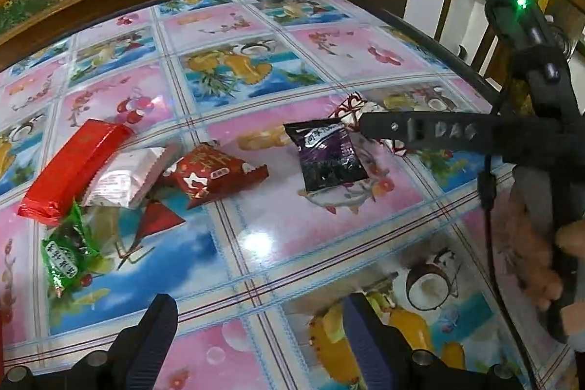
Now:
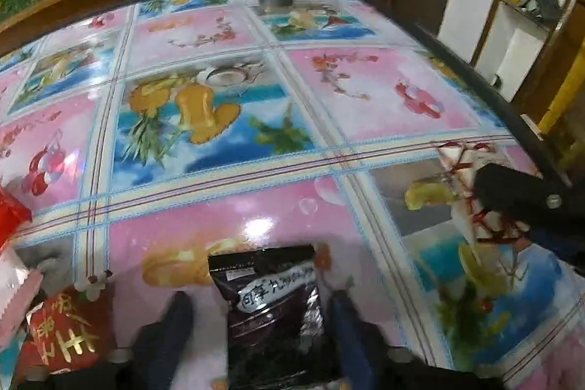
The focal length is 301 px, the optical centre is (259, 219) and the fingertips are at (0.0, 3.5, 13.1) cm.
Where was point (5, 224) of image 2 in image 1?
[115, 138]
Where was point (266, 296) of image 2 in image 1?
[320, 134]
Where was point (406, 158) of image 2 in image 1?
[382, 85]
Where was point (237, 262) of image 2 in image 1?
[299, 125]
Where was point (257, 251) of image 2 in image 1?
[308, 121]
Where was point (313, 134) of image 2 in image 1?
[322, 76]
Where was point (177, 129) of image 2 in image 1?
[233, 78]
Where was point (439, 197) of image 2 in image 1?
[405, 103]
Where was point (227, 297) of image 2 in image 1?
[297, 143]
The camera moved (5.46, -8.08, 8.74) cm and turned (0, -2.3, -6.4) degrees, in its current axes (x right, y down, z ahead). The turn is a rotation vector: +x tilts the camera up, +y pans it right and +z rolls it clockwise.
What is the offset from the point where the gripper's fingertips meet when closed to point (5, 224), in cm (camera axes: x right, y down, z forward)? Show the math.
Match in image 1: (115, 138)
Lens distortion: too large to triangulate
Depth: about 13.2 cm
Right of the camera: about -15.2 cm
Down from the camera: about 0.3 cm
Offset = (right, down, depth) - fingertips = (-15.2, 0.3, 13.2) - (0.0, 3.5, 13.1) = (-15.2, -3.2, 0.1) cm
Is that point where the fingertips would close? no
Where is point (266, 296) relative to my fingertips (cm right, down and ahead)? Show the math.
Match in image 1: (320, 134)
Lens distortion: small
With the camera's turn undone = (320, 134) rotated by (0, 2.3, 6.4) degrees = (342, 141)
Disparity in y = 141 - 296 = -155 px
Pixels from centre = 141 - 219 = -78 px
Depth = (focal length * move down - pixels from centre * move ahead) / disparity = (301 * (-8.08) - (-78) * 8.74) / (-155) = (-2432.08 - (-681.72)) / (-155) = -1750.36 / (-155) = 11.3 cm
Right of the camera = (x - centre x) * depth / focal length = (266 - 259) * 11.3 / 301 = 0.3 cm
Down from the camera = (y - centre y) * depth / focal length = (296 - 219) * 11.3 / 301 = 2.9 cm
Offset = (right, down, depth) - fingertips = (0.3, 2.9, 11.3) - (0.0, 3.5, 13.1) = (0.3, -0.6, -1.8) cm
Is that point where the fingertips would close? yes
